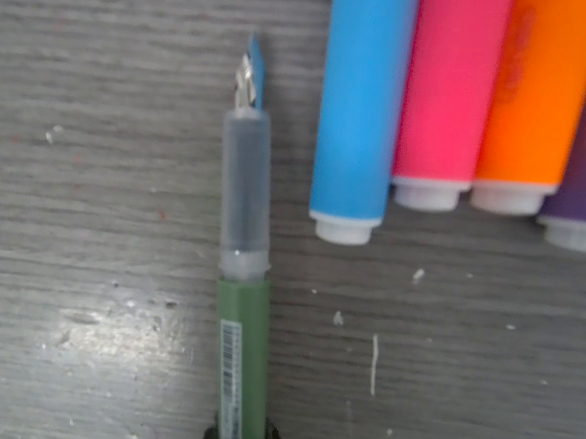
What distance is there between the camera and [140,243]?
0.080 metres

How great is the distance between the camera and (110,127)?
7.5cm

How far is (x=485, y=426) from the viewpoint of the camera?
0.095 m

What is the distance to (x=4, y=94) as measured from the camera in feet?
0.236

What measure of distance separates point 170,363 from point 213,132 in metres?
0.059

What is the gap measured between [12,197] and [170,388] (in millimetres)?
63

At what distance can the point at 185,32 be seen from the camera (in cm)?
7.4

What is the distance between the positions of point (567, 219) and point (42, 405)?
137mm

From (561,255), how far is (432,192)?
42 mm

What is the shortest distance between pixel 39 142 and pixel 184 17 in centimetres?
4.4

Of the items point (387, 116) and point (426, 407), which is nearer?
point (387, 116)

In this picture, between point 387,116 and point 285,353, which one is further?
point 285,353

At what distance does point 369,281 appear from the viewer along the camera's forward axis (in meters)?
0.086

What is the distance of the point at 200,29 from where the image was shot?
0.074 m

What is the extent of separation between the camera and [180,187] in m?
0.079

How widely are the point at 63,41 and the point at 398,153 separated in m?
0.076

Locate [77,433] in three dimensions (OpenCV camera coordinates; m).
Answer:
(-0.065, 0.061, 0.087)

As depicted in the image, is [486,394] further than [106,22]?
Yes

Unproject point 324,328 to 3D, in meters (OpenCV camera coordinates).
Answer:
(0.007, 0.027, 0.087)

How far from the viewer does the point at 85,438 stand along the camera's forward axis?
0.087 m

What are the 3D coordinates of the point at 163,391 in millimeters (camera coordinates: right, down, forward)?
(-37, 46, 87)
